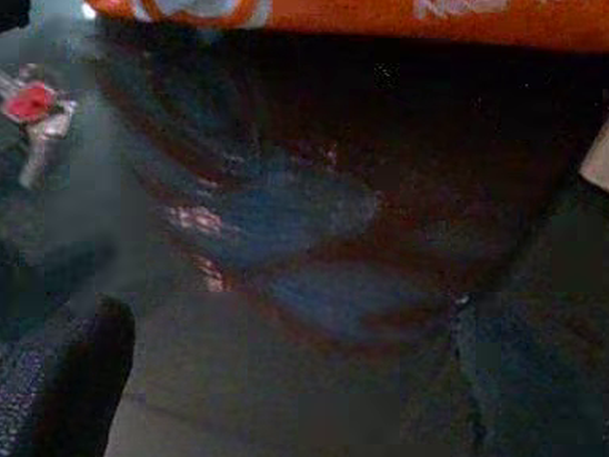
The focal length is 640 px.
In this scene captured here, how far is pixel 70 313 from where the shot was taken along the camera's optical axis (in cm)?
8.9

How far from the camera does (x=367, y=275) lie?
0.228 metres

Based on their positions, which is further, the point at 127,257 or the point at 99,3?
the point at 99,3

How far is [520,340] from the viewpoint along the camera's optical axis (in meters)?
0.087

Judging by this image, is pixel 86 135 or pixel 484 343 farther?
pixel 86 135

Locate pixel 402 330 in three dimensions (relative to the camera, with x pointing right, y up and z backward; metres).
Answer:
(0.032, -0.035, -0.217)

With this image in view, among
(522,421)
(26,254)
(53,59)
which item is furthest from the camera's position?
(53,59)

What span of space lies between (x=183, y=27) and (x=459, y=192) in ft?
0.480

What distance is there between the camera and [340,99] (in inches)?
10.63

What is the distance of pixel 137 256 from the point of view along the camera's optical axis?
0.746 ft

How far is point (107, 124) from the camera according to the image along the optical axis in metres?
0.260

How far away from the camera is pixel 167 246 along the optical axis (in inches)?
9.06

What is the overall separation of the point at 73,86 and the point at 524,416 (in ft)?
0.799

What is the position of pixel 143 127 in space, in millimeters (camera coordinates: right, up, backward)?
(-67, 42, -260)

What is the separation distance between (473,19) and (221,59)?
0.107 metres

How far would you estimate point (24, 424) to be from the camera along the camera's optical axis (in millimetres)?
63

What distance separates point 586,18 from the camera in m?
0.262

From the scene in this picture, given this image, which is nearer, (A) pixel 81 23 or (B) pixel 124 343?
(B) pixel 124 343

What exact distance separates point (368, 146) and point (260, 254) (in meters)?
0.065

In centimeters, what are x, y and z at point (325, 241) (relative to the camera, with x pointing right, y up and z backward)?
(0.7, -0.5, -23.4)

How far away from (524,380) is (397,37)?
0.752ft

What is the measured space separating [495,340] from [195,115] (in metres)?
0.198

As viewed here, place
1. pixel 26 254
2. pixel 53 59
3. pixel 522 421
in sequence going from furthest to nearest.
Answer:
pixel 53 59
pixel 26 254
pixel 522 421
